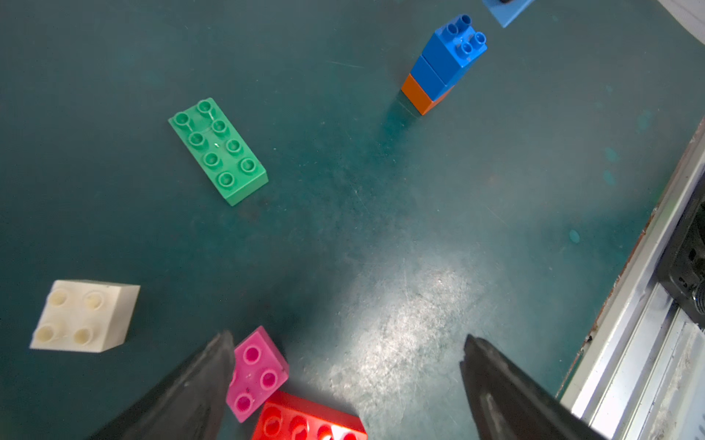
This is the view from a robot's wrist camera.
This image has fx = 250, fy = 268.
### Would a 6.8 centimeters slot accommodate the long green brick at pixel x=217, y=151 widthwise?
yes

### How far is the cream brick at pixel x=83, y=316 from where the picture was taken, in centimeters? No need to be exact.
13 centimeters

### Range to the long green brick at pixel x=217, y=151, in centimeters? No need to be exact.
16 centimeters

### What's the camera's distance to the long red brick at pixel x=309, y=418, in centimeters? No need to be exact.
14 centimeters

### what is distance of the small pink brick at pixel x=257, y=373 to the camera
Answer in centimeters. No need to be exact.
14 centimeters

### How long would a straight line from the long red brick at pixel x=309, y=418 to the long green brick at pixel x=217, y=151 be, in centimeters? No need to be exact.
16 centimeters

